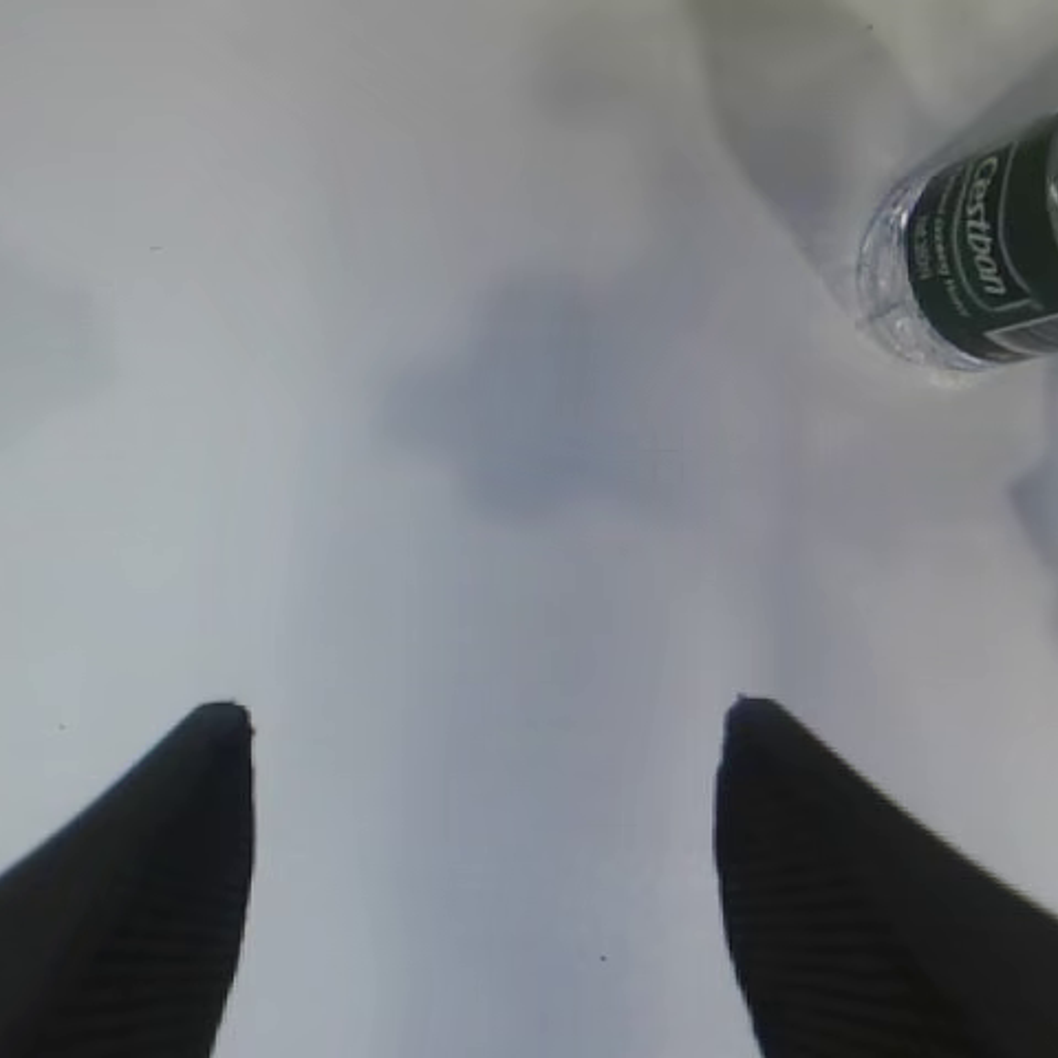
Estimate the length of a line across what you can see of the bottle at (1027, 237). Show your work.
Physical size ≈ 5.2 cm
Opposite edges: (1007, 142), (1052, 351)
Size in pixels = √((1052 − 1007)² + (351 − 142)²) = 214 px
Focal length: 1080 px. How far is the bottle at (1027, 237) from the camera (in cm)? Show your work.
Depth = focal length × physical size ÷ size in pixels = 1080 × 5.2 ÷ 214 = 26.2 cm
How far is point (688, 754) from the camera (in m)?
0.30
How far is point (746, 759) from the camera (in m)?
0.11
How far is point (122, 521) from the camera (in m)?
0.27
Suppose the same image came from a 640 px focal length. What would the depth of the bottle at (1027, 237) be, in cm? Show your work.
Depth = focal length × physical size ÷ size in pixels = 640 × 5.2 ÷ 214 = 15.6 cm
